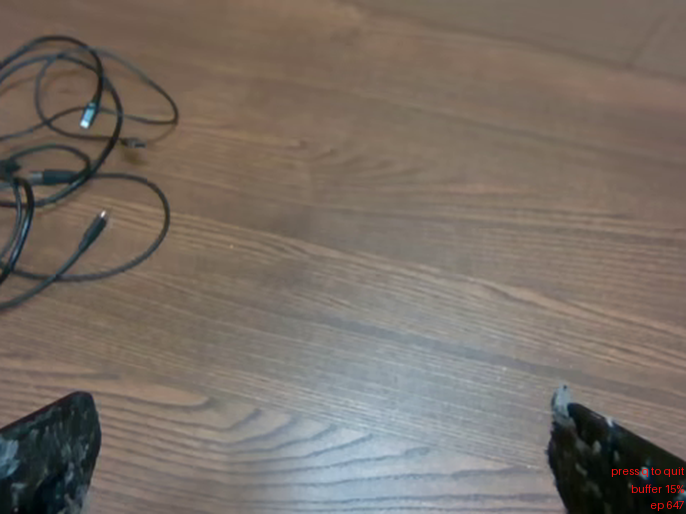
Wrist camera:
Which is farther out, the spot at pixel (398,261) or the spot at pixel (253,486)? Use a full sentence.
Comparing the spot at pixel (398,261) with the spot at pixel (253,486), the object at greater depth is the spot at pixel (398,261).
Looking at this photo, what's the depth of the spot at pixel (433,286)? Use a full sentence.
From the viewpoint of this photo, the spot at pixel (433,286) is 44.7 cm away.
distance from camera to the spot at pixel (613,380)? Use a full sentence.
Looking through the camera, the spot at pixel (613,380) is about 42.5 cm away.
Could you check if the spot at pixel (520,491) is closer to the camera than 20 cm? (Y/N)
N.
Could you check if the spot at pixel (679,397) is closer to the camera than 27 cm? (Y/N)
N.
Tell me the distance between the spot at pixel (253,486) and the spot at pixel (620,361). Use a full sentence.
The spot at pixel (253,486) and the spot at pixel (620,361) sit about 34.6 cm from each other.
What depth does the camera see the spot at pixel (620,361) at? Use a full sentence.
The estimated depth of the spot at pixel (620,361) from the camera is 43.4 cm.
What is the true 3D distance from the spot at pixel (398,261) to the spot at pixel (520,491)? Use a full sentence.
The Euclidean distance from the spot at pixel (398,261) to the spot at pixel (520,491) measures 21.9 cm.
